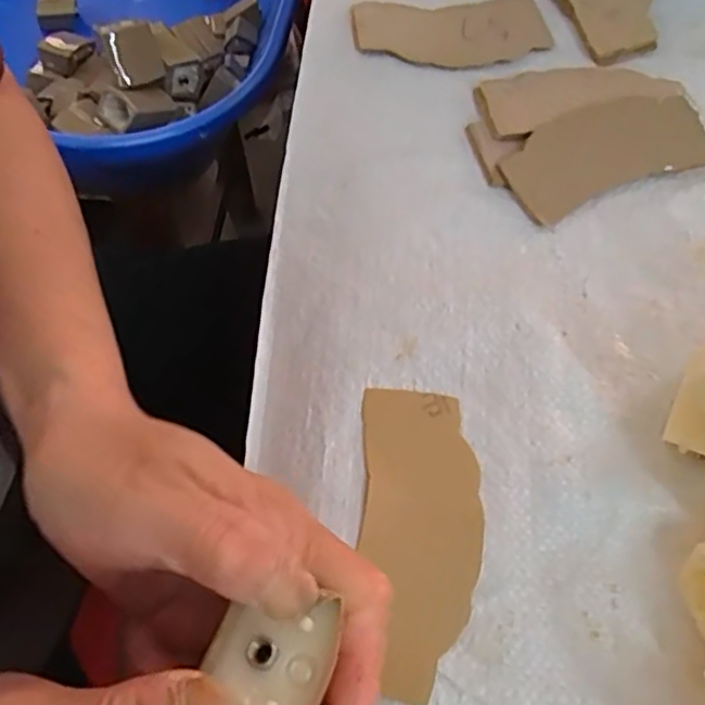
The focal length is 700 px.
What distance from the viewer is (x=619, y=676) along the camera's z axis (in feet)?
0.825

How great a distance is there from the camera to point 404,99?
36.1 centimetres

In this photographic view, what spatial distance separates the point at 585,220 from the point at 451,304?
0.086 m

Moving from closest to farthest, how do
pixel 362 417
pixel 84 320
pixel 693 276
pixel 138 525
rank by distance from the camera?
1. pixel 138 525
2. pixel 84 320
3. pixel 362 417
4. pixel 693 276

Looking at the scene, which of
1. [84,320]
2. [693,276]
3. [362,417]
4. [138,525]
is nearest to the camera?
[138,525]

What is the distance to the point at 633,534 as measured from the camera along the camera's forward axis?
0.272 m

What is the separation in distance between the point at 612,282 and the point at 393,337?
0.108 meters

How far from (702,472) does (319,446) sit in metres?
0.156

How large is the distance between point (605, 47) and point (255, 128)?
3.059 feet

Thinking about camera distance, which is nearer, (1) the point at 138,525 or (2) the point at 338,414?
(1) the point at 138,525

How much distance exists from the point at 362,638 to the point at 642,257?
233mm

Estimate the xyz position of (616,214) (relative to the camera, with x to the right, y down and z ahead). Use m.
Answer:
(0.131, -0.069, 0.339)

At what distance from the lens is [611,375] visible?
11.87 inches

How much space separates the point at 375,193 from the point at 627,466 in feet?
0.550

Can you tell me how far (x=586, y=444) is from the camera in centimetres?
28.7

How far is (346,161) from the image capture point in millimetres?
345

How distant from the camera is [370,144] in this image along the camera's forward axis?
0.347 meters

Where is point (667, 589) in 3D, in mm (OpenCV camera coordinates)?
(118, 88, 264)

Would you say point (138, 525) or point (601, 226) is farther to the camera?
point (601, 226)

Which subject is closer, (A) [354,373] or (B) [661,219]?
(A) [354,373]

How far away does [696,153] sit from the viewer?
0.347m

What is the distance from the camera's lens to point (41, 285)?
25.0cm

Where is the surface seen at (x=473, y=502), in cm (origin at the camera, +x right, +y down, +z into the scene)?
(4.7, 5.8, 27.4)
